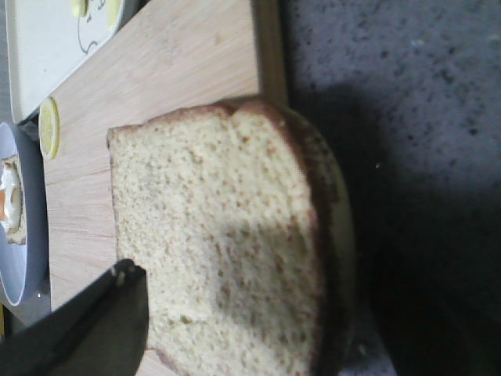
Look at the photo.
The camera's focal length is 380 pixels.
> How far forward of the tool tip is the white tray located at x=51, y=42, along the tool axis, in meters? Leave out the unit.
0.328
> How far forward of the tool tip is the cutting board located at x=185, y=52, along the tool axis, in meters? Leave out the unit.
0.100
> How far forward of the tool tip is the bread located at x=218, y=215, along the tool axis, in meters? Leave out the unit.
0.029
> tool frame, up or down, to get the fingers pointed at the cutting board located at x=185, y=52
up
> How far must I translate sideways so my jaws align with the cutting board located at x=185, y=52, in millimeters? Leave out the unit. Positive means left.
34
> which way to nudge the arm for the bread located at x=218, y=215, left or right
left
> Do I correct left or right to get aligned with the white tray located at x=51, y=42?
left
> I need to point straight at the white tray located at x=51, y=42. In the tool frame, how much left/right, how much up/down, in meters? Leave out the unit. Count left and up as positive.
[0.210, 0.062]
